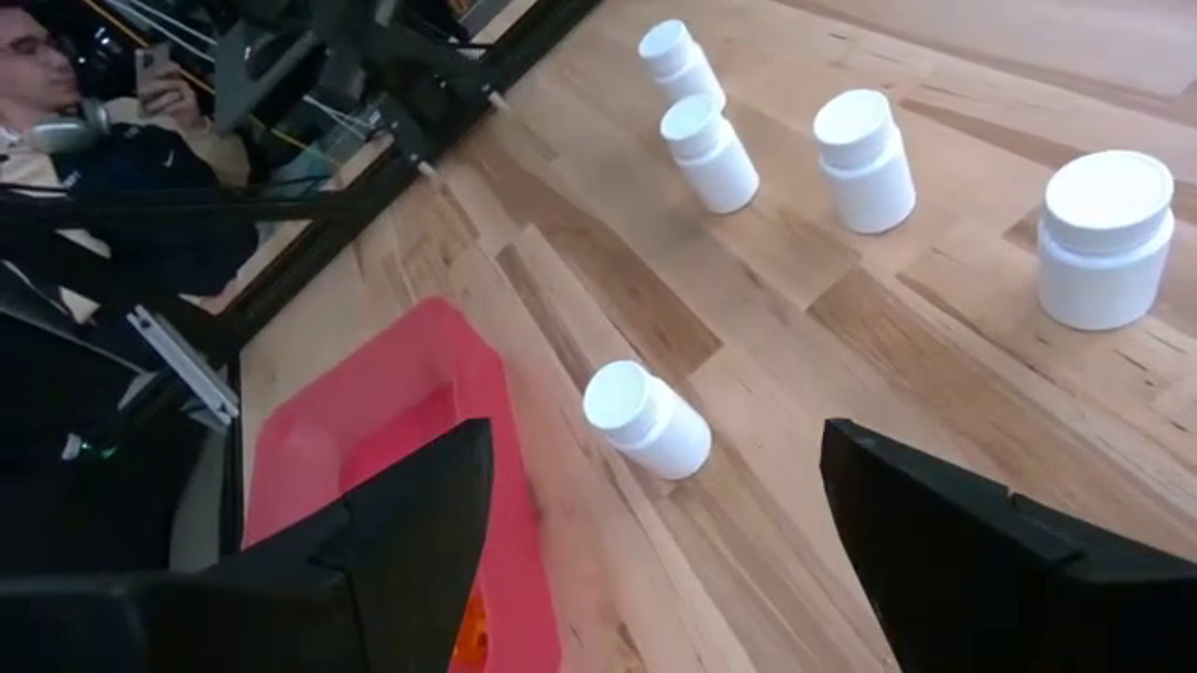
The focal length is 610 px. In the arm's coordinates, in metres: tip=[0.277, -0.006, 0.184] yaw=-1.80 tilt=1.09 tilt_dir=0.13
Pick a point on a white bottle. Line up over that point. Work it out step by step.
White bottle: at (1108, 223)
Spot straight below the gripper: (909, 623)
Offset right in the image ≈ 0.108 m
Offset up in the image ≈ 0.105 m
Image right, in the arm's axes = (cos(yaw), sin(yaw)) = (cos(-1.80), sin(-1.80)) = (-0.227, -0.974)
Image up, in the arm's axes = (-sin(yaw), cos(yaw)) = (0.974, -0.227)
Move = offset right × image right + offset up × image up = 0.108 × (-0.227, -0.974) + 0.105 × (0.974, -0.227) = (0.078, -0.129) m
New position = tip + move = (0.277, -0.006) + (0.078, -0.129) = (0.355, -0.135) m
Length of the move = √(0.078² + (-0.129)²) = 0.151 m
Lined up to begin with (within 0.02 m)? 0.151 ≥ 0.02, so no
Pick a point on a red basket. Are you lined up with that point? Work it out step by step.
Red basket: at (421, 380)
Spot straight below the gripper: (909, 623)
Offset right in the image ≈ -0.289 m
Offset up in the image ≈ 0.193 m
Image right, in the arm's axes = (cos(yaw), sin(yaw)) = (cos(-1.80), sin(-1.80)) = (-0.227, -0.974)
Image up, in the arm's axes = (-sin(yaw), cos(yaw)) = (0.974, -0.227)
Move = offset right × image right + offset up × image up = -0.289 × (-0.227, -0.974) + 0.193 × (0.974, -0.227) = (0.254, 0.238) m
New position = tip + move = (0.277, -0.006) + (0.254, 0.238) = (0.531, 0.232) m
Length of the move = √(0.254² + 0.238²) = 0.348 m
Lined up (within 0.02 m)? 0.348 ≥ 0.02, so no
